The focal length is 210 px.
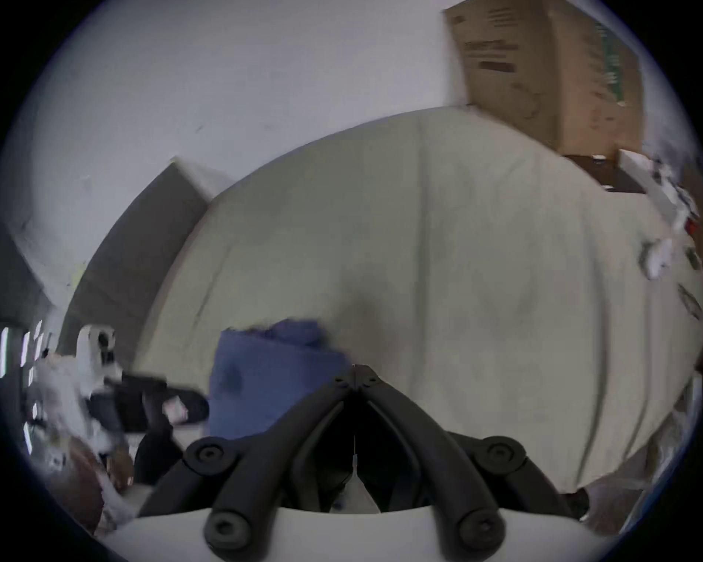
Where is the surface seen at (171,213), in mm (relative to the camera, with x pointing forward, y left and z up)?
(771, 909, 343)

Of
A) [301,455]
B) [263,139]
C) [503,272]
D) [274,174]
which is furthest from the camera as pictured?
[263,139]

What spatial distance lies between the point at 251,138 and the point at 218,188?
1.335 feet

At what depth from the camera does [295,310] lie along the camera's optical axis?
304mm

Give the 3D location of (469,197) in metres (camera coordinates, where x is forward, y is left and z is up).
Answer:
(0.303, -0.200, 0.142)

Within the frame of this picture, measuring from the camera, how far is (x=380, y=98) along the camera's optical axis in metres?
0.687

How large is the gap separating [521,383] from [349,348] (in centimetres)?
19.6

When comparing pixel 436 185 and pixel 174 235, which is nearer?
pixel 436 185

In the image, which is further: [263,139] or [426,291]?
[263,139]

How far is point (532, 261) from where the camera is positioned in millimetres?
205

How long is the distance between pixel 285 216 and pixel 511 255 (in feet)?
1.541

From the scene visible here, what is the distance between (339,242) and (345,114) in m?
0.795

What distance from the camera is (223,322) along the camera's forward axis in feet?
1.173

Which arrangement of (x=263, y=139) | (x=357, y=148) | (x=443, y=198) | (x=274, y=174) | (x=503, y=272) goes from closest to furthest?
(x=503, y=272) → (x=443, y=198) → (x=357, y=148) → (x=274, y=174) → (x=263, y=139)

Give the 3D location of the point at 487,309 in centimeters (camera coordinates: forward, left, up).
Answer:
(20.1, -15.2, -3.2)

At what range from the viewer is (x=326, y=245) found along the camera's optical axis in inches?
14.13

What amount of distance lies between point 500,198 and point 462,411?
32.4 centimetres

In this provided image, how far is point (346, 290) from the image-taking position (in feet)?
0.949

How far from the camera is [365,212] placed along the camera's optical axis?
373 mm

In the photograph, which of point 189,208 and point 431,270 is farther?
point 189,208

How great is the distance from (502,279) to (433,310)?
96mm

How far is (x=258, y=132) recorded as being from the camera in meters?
0.794

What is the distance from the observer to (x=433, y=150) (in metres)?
0.432
